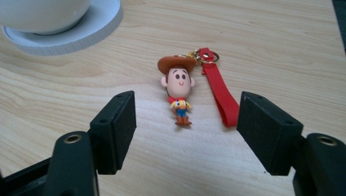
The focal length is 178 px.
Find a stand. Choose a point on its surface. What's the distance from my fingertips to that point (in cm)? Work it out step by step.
Where the fingertips would meet: pixel (187, 108), depth ≈ 11.2 cm
Stand: pixel (81, 31), depth ≈ 23.6 cm
Forward = object depth - fingertip depth = 23.6 - 11.2 = 12.4 cm
Right of the fingertips ≈ -13.0 cm
Down from the fingertips ≈ -9.6 cm
Total distance = √(forward² + right² + down²) = √(12.4² + (-13.0)² + (-9.6)²) = 20.4 cm
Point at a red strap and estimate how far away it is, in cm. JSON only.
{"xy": [220, 94], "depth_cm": 18.2}
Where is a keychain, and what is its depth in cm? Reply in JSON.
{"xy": [180, 87], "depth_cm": 17.2}
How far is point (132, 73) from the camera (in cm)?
21.2
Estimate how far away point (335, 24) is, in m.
0.26
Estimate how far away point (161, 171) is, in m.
0.15
